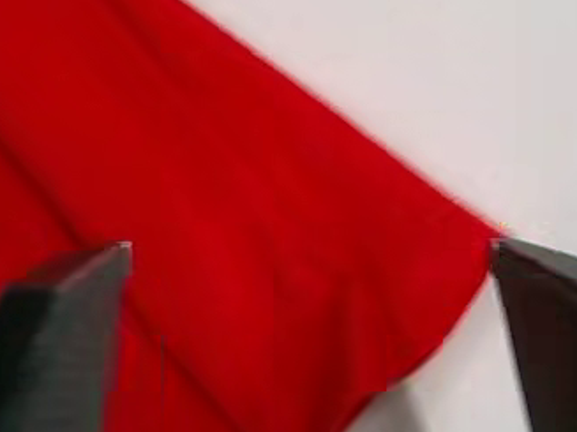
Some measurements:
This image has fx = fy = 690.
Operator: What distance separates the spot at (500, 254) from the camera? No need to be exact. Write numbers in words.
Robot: ten centimetres
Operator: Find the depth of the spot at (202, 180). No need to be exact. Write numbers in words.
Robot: fourteen centimetres
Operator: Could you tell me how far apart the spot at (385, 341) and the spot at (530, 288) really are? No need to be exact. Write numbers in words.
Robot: four centimetres
